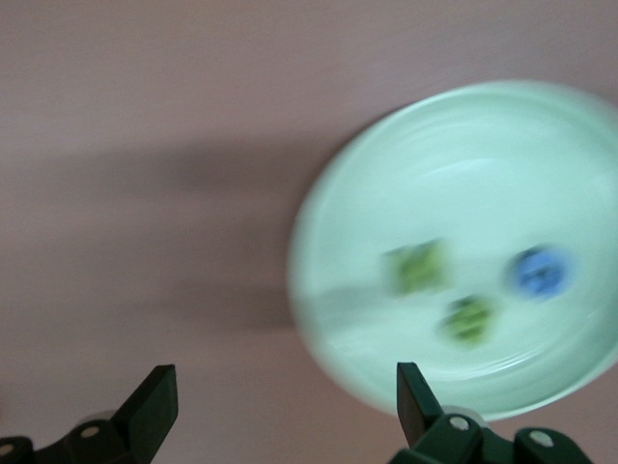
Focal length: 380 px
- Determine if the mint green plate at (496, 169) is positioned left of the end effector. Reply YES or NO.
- NO.
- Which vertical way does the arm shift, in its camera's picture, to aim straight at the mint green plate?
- Up.
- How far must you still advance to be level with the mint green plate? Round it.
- 5 cm.
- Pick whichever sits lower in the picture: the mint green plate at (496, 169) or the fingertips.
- The fingertips.
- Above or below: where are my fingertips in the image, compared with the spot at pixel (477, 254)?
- Below.
